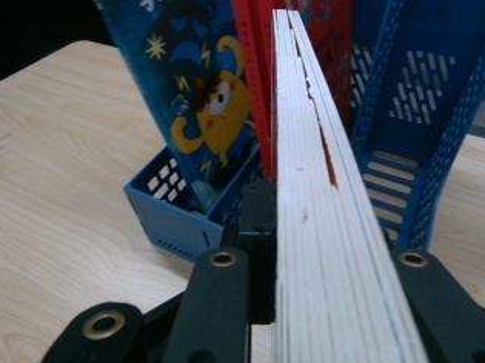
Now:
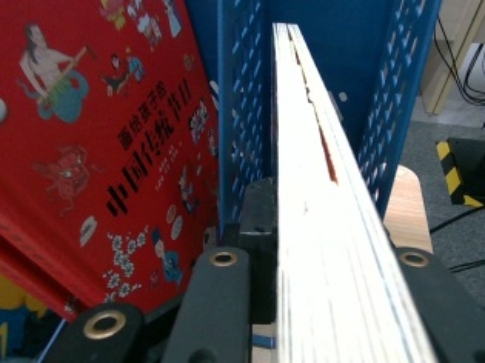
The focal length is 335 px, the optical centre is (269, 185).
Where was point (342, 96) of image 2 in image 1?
[452, 60]
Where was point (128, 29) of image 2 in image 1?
out of view
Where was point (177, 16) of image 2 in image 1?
out of view
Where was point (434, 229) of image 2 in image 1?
out of view
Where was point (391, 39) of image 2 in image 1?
out of view
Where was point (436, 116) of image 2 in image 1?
out of view
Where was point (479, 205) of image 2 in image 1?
out of view
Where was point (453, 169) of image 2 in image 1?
out of view
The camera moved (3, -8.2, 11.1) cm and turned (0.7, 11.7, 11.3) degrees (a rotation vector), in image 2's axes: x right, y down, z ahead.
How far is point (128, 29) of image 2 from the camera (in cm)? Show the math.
Same point in image 1: out of view, so can't triangulate
Depth ≈ 16.0 cm
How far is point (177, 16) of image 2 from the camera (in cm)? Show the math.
Same point in image 1: out of view, so can't triangulate
Depth ≈ 20.8 cm
